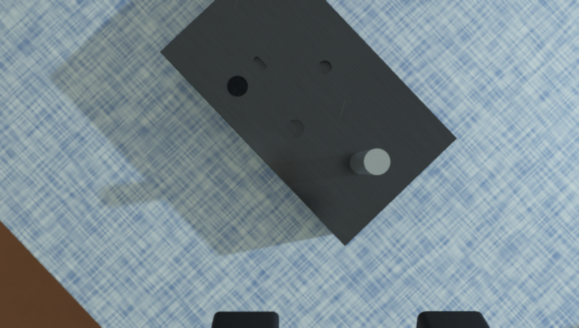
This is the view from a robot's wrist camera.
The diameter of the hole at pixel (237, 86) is 0.016m.
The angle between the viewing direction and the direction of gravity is 1 degree.
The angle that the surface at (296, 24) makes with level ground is 0 degrees.
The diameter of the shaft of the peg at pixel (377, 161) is 0.016m.
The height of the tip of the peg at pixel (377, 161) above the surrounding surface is 0.058m.
